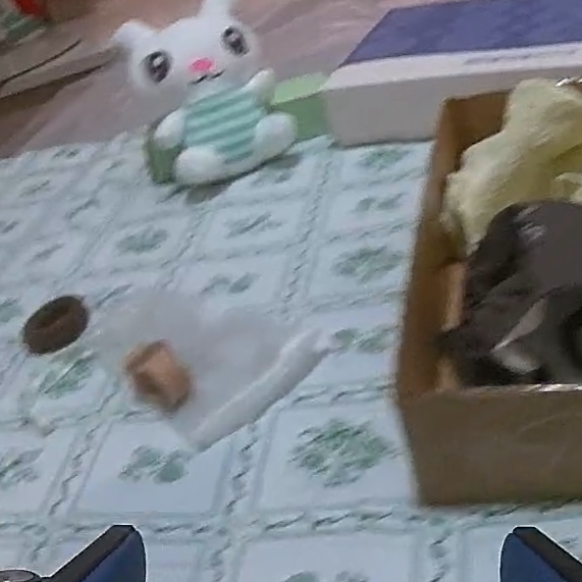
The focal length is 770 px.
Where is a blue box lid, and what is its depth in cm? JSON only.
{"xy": [530, 51], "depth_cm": 60.6}
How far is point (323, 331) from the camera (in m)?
0.454
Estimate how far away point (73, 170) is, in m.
0.813
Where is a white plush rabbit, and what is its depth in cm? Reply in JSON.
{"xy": [214, 102], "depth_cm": 64.6}
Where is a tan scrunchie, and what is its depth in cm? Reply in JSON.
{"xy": [158, 372], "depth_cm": 41.9}
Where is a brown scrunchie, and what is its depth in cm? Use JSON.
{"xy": [56, 326], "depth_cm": 51.1}
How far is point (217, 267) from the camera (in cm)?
54.9
